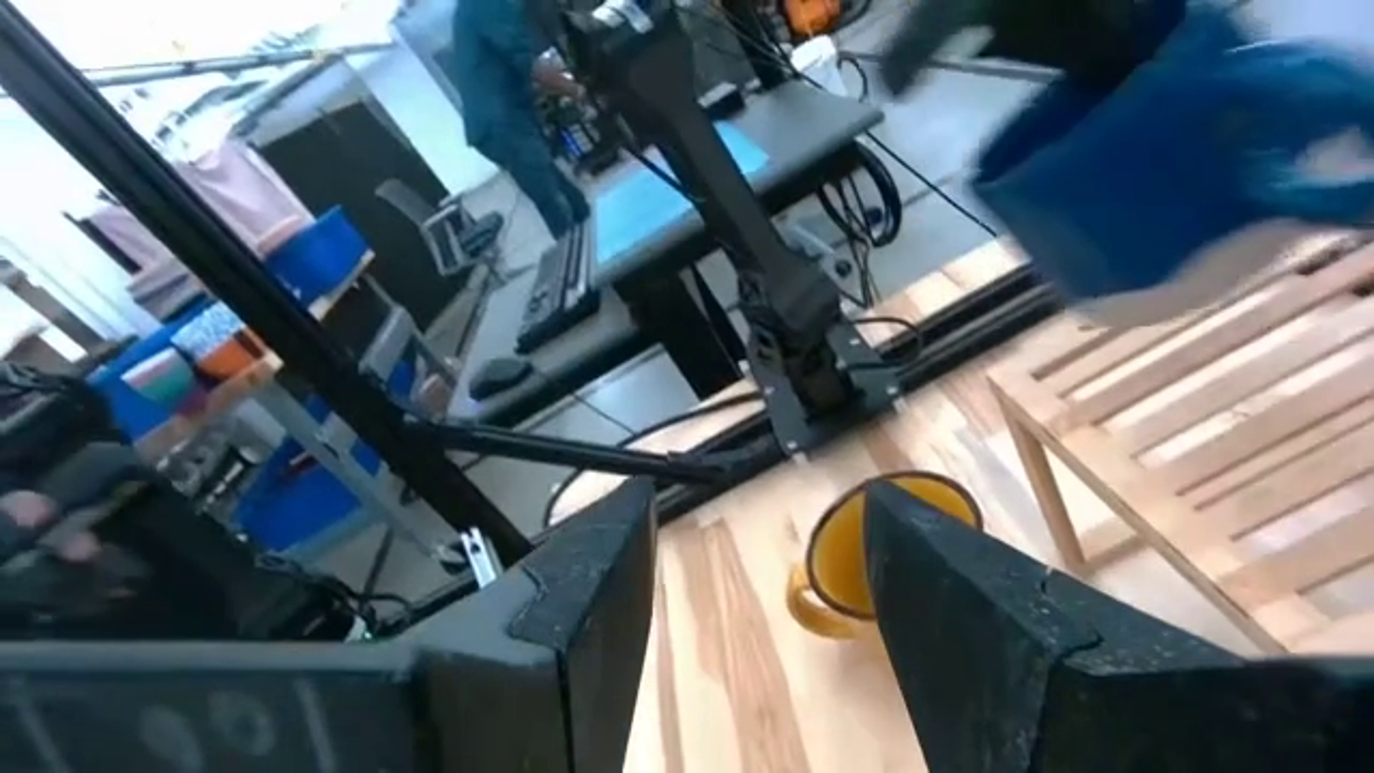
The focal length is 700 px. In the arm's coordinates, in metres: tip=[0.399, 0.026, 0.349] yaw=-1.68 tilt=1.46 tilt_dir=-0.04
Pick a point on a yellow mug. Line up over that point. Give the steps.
Yellow mug: pixel (844, 542)
Spot straight below the gripper: below the image
Gap right in the image ≈ -0.048 m
Gap up in the image ≈ 0.277 m
Image right, in the arm's axes = (cos(yaw), sin(yaw)) = (cos(-1.68), sin(-1.68)) = (-0.109, -0.994)
Image up, in the arm's axes = (-sin(yaw), cos(yaw)) = (0.994, -0.109)
Move = gap right × image right + gap up × image up = -0.048 × (-0.109, -0.994) + 0.277 × (0.994, -0.109) = (0.281, 0.018) m
Target = tip + move = (0.399, 0.026) + (0.281, 0.018) = (0.680, 0.044) m
Distance to move = √(0.281² + 0.018²) = 0.282 m
Lined up to begin with (within 0.02 m)? 0.282 ≥ 0.02, so no
